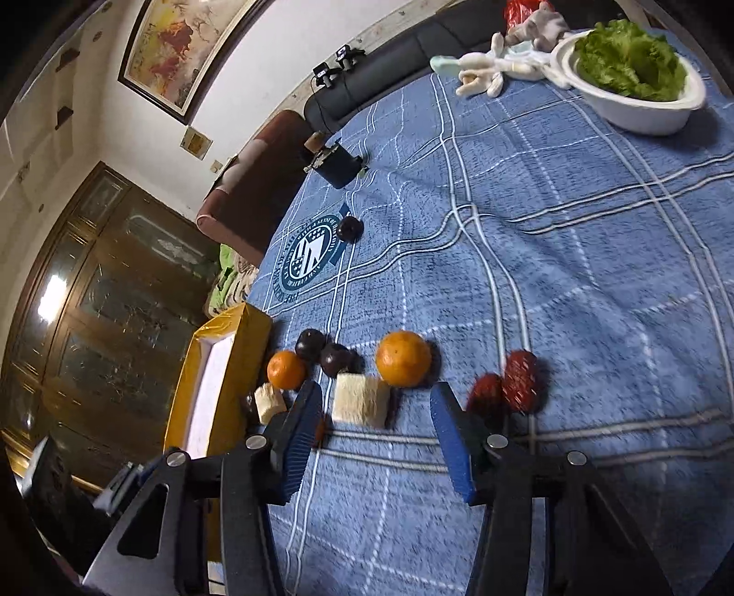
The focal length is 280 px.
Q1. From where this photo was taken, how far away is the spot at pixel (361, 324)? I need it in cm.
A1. 23 centimetres

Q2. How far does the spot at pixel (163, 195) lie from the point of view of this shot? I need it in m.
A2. 2.33 metres

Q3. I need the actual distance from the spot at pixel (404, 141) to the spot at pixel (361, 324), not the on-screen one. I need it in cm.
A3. 26 centimetres

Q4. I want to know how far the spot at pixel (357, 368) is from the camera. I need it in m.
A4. 0.21 metres

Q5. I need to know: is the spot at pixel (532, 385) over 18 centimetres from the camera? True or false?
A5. false

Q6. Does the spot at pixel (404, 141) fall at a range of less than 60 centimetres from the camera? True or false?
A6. true

